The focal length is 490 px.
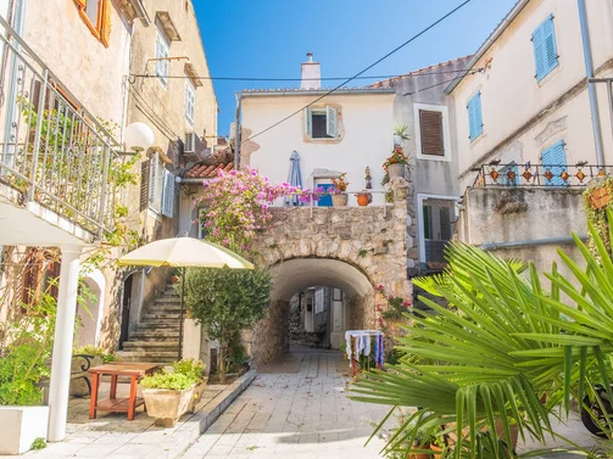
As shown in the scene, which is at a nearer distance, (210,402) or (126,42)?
(210,402)

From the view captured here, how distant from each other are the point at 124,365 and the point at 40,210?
304 centimetres

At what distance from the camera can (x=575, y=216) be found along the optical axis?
10195 mm

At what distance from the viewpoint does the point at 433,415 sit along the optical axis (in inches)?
90.0

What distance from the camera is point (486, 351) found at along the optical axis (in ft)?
7.34

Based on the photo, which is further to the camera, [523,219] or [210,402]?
[523,219]

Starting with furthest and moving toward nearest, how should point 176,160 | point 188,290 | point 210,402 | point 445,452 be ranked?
point 176,160 > point 188,290 > point 210,402 > point 445,452

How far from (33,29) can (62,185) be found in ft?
11.6

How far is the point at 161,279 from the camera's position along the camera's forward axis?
13.4 meters

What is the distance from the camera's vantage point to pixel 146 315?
39.1 feet

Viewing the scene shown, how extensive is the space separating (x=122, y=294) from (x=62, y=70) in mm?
4806

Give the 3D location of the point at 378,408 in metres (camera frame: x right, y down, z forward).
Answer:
(1.13, 2.82, 7.76)

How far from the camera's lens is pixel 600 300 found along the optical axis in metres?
2.02

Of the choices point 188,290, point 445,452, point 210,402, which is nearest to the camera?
point 445,452

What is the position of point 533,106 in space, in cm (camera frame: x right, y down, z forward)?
(597, -324, 1290)

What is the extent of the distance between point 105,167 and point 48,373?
7.74 feet

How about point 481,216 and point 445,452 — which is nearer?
point 445,452

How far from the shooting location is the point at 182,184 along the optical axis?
15059 millimetres

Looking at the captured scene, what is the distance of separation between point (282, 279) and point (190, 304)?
451 centimetres

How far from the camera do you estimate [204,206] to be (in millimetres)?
15249

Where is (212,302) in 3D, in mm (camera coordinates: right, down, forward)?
(-1730, 1350, 9141)

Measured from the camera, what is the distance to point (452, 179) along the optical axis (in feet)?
55.3

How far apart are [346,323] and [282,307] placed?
3.83 metres
